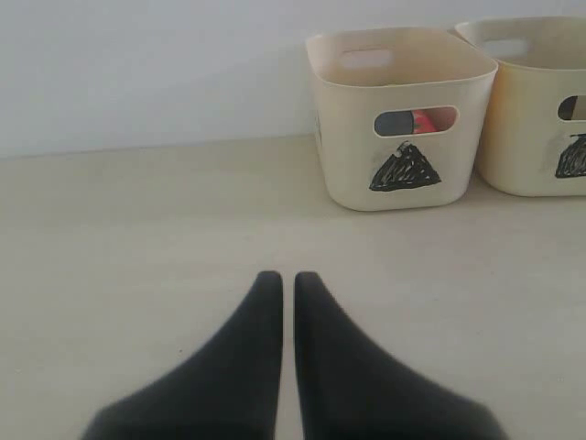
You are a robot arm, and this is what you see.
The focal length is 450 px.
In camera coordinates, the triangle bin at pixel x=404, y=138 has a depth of 42 centimetres.
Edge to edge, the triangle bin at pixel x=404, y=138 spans 16 centimetres.
